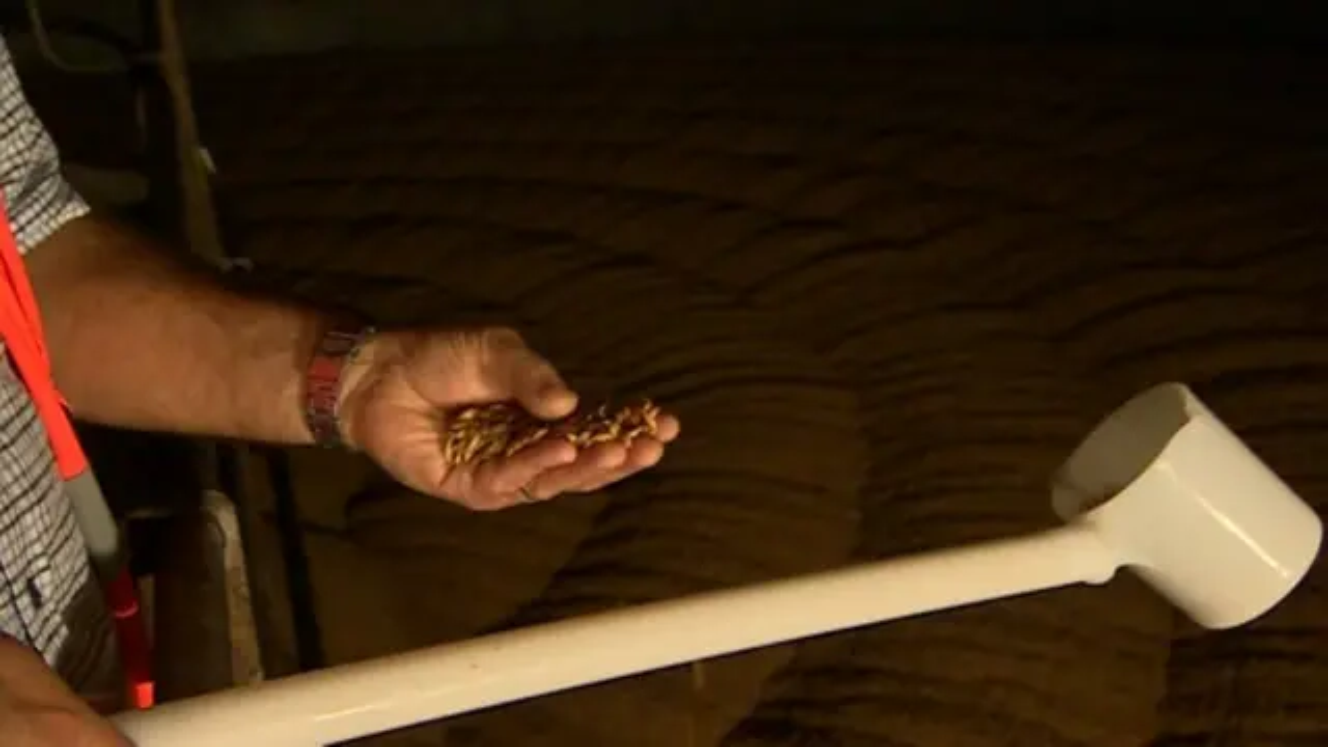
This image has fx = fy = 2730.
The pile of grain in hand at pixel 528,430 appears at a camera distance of 1.39 metres.
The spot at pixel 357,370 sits 1.46 metres from the camera.
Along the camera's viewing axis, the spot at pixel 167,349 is 1.47 metres out.
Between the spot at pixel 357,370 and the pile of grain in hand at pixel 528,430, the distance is 0.12 metres.
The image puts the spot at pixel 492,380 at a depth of 1.42 metres.
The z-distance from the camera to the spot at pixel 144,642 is 1.44 metres.
